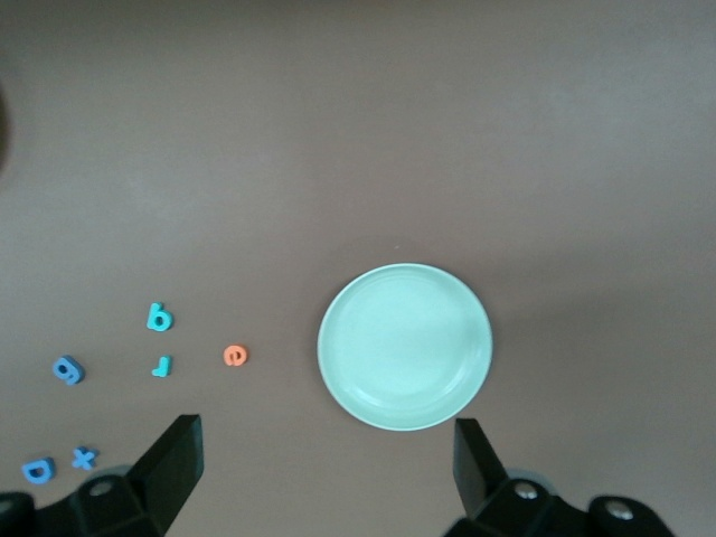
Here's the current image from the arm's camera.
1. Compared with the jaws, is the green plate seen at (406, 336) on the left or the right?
right
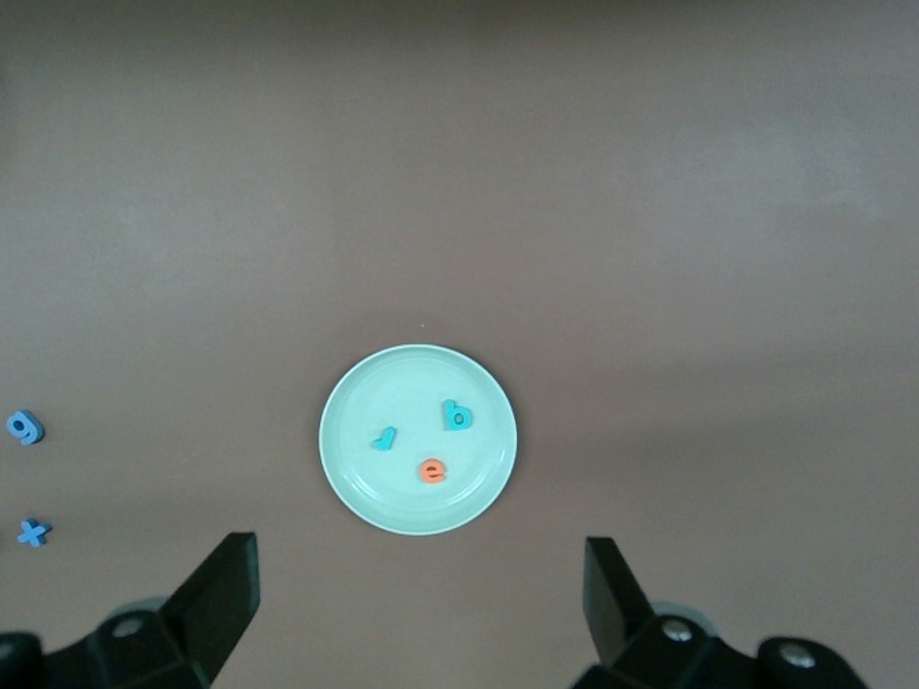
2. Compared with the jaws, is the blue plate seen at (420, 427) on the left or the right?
left
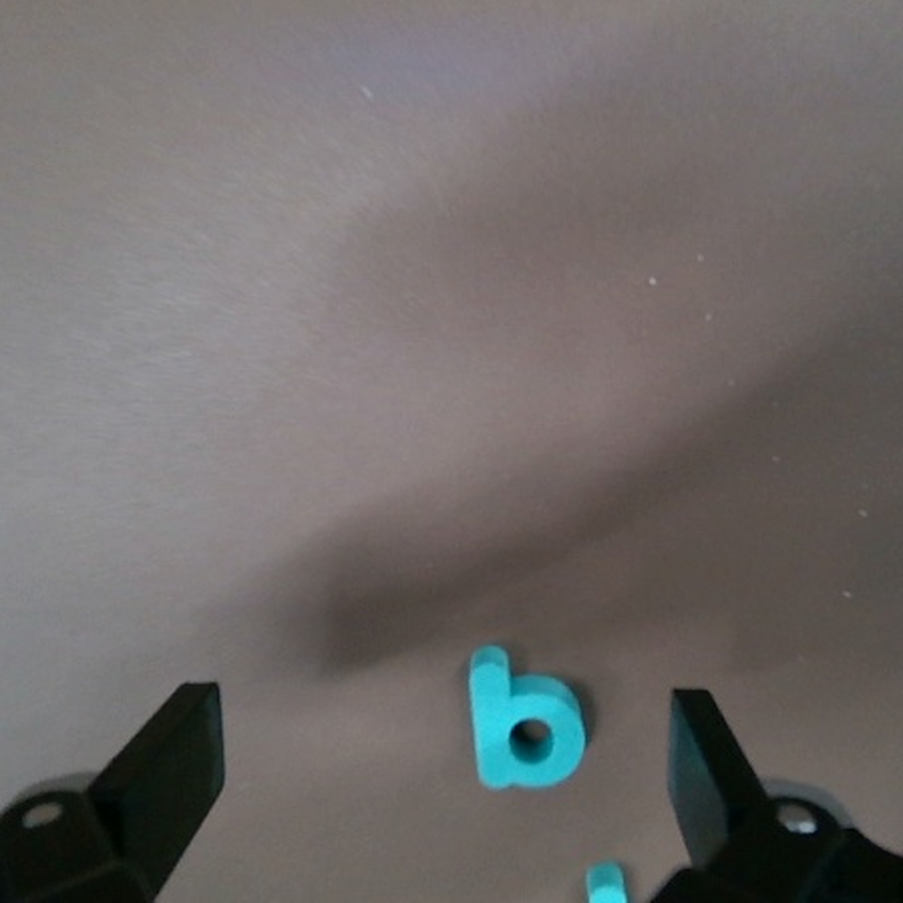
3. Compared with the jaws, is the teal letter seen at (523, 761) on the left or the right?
right
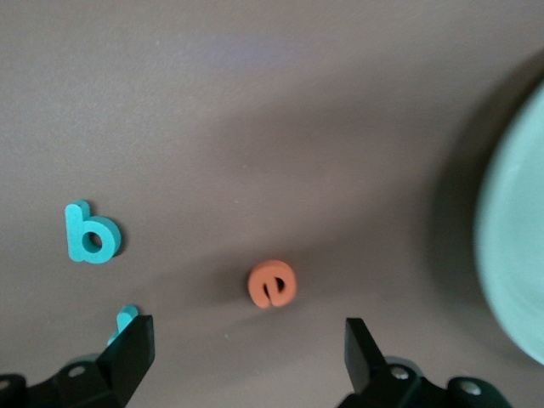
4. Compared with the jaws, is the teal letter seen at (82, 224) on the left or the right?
left
